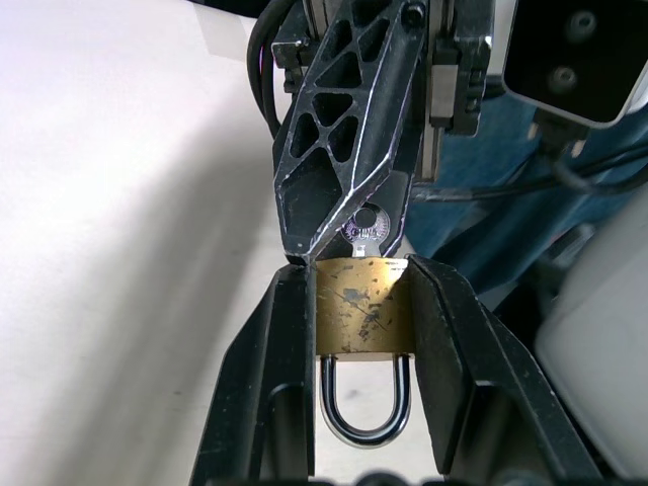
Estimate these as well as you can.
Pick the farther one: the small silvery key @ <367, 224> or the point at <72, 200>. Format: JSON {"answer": "point at <72, 200>"}
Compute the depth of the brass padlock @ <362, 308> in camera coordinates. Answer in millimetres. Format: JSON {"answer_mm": 92}
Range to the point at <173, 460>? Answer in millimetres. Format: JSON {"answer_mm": 170}
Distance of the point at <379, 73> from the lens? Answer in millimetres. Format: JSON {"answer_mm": 89}
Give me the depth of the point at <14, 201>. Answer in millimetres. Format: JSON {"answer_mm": 215}
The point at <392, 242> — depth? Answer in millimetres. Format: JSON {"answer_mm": 107}
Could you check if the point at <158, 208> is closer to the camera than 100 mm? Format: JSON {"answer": false}
